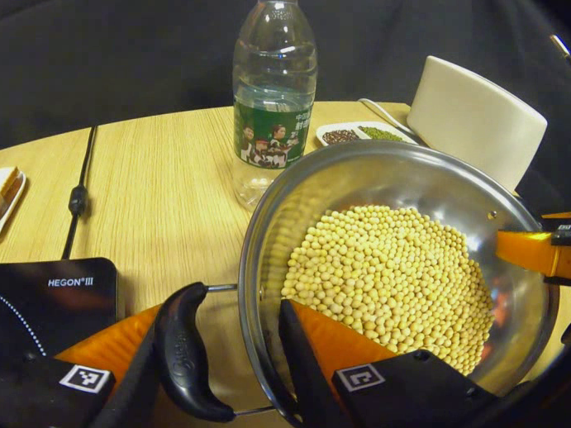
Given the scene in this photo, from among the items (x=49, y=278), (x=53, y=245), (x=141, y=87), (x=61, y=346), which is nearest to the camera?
(x=61, y=346)

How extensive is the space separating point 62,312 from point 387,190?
0.27m

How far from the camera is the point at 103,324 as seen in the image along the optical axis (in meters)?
0.11

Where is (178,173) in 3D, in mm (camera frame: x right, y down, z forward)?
(-118, -51, 272)

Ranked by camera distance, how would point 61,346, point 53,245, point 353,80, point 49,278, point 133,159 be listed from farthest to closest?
1. point 353,80
2. point 133,159
3. point 53,245
4. point 49,278
5. point 61,346

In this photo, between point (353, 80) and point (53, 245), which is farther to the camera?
point (353, 80)

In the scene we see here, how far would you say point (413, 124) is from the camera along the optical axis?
1.267ft

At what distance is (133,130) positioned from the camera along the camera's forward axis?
0.33 m

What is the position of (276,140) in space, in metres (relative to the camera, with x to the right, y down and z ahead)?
(-0.005, -0.061, 0.186)

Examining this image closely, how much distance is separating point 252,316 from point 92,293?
9.8cm

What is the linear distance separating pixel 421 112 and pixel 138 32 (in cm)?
48.1

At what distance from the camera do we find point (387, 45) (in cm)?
46.4

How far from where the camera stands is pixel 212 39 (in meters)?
0.34

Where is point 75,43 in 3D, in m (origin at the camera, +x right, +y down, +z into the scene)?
(-0.316, -0.315, 0.234)

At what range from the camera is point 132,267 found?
7.16 inches

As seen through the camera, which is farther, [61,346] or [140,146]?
[140,146]

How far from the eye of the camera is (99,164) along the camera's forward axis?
266 millimetres

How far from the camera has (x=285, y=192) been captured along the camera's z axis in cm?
15.9

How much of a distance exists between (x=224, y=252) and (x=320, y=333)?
0.395ft

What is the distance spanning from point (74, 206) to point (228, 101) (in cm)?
36.9

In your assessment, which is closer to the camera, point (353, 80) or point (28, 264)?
point (28, 264)

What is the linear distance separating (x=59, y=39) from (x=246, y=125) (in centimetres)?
39.8

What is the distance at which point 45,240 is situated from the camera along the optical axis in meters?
0.17
